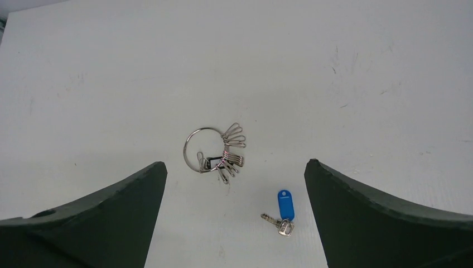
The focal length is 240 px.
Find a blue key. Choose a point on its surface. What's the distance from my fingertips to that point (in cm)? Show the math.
Where the fingertips would meet: pixel (234, 165), depth ≈ 14.9 cm
Blue key: pixel (284, 197), depth ≈ 38.5 cm
Forward = object depth - fingertip depth = 38.5 - 14.9 = 23.6 cm
Right of the fingertips ≈ 7.8 cm
Down from the fingertips ≈ 8.1 cm
Total distance = √(forward² + right² + down²) = √(23.6² + 7.8² + 8.1²) = 26.1 cm
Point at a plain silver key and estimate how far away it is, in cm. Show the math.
Position in the image: (284, 225)
Edge pixels: (261, 216), (291, 230)
Size in pixels = √((291 - 261)² + (230 - 216)²) = 33 px
True size ≈ 5.2 cm
Distance from the camera = focal length × true size / size in pixels = 240 × 5.2 / 33 = 37.8 cm
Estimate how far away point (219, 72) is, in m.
0.469
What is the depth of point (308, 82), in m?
0.427
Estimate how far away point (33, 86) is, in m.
0.563
